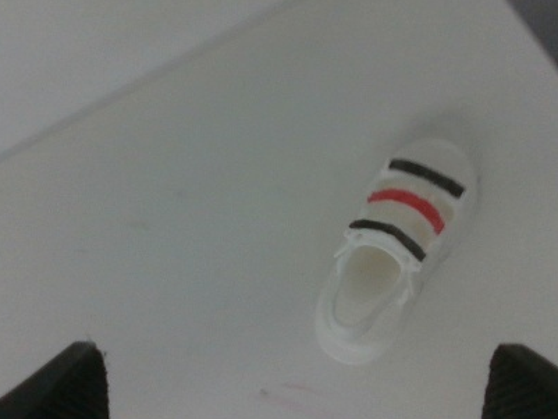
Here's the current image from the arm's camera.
How far is the shoe at <398, 261> from where the picture was taken? 31.2 cm.
How far is the spot at <255, 13> located from the shoe at <398, 261>? 21.7 cm.
At what distance from the camera does the spot at <255, 13> appear? 43.7 cm.
Which one is more distant from the lens: the spot at <330, 345> or the spot at <368, 32>? The spot at <368, 32>.
The spot at <496, 276> — depth? 34.7 cm.
